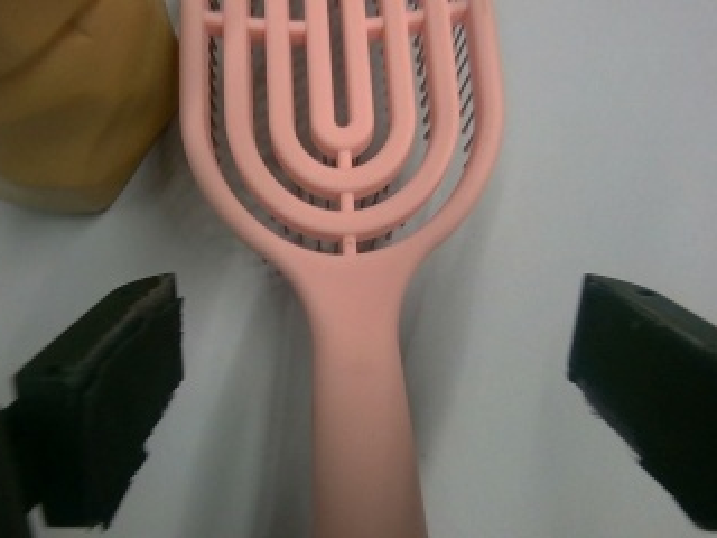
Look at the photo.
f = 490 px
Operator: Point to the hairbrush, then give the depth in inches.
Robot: [364, 370], 4 in
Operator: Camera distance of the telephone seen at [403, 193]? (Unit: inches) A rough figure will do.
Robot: Not found.
